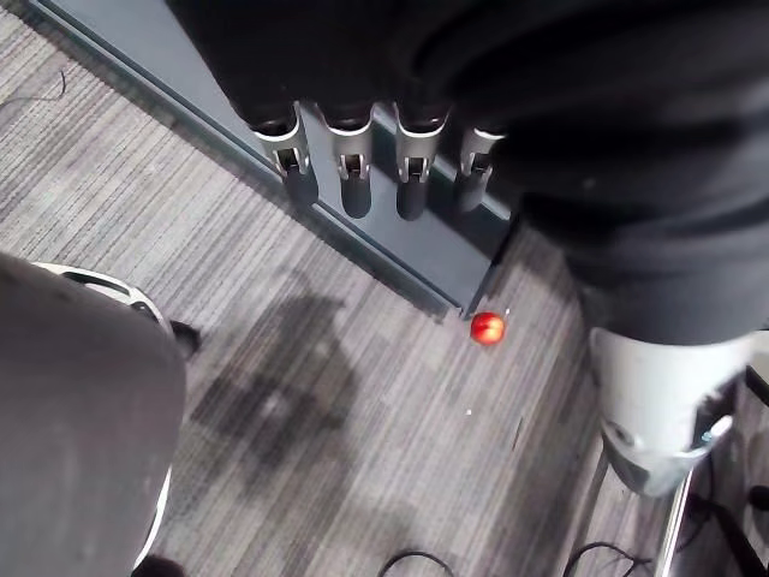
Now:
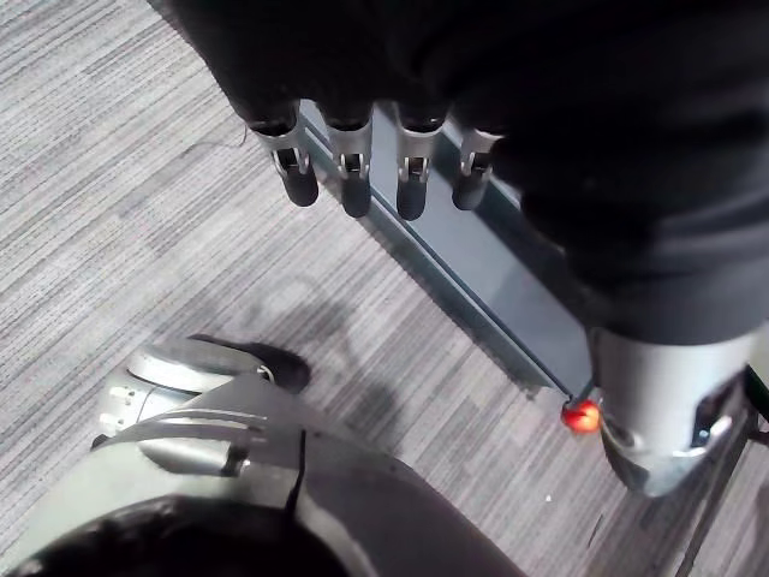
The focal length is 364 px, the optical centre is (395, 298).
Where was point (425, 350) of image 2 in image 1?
[324, 293]
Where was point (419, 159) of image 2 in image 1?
on the gripper
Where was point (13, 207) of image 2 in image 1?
out of view
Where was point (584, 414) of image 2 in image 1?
[488, 326]
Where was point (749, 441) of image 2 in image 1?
hidden
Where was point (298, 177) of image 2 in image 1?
on the gripper
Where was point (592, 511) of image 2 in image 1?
[513, 415]
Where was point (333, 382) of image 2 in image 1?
[226, 343]
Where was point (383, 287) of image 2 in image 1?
[265, 235]
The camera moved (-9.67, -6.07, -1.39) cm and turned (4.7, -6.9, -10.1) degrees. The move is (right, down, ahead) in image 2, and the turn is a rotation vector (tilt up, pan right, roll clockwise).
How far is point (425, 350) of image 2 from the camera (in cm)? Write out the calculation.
Match in image 1: (324, 293)
Lens distortion: small
Corrected for the turn = (324, 293) rotated by (-4.7, 6.9, 10.1) degrees = (368, 314)
Shift in x = 368 - 425 = -57 px
Pixels from centre = 368 - 395 = -27 px
Depth = (focal length * move right - pixels from centre * move ahead) / shift = (364 * (-9.67) - (-27) * (-1.39)) / (-57) = (-3519.88 - 37.53) / (-57) = -3557.41 / (-57) = 62.4 cm
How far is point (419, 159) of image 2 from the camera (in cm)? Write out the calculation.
Match in image 1: it moves with the camera, so can't triangulate
Estimated depth: about 14.9 cm
